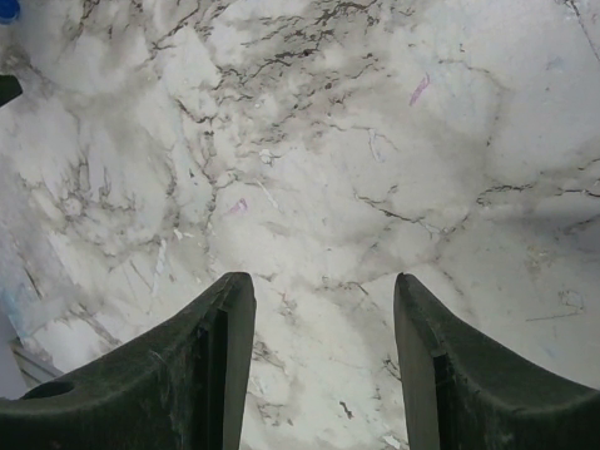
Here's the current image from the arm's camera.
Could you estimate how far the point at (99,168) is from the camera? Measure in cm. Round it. 35 cm
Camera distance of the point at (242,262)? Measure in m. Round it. 0.27 m
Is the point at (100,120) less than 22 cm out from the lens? Nope
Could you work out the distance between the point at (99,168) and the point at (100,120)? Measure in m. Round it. 0.04 m
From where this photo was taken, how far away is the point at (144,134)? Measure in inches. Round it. 12 in
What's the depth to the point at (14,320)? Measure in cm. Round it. 66 cm
